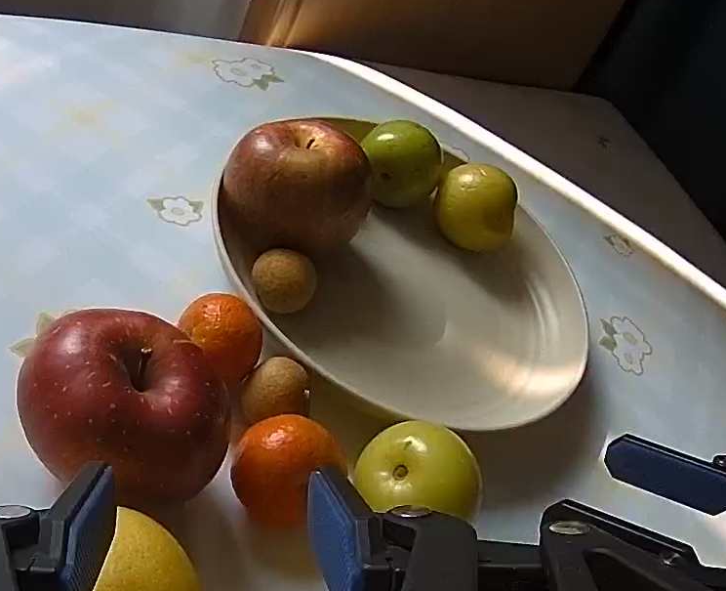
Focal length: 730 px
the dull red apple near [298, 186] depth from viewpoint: 11.6 in.
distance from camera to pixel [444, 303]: 14.1 in.
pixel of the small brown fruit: [283, 281]
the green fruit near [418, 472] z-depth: 9.5 in.
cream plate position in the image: [466, 369]
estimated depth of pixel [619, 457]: 10.9 in.
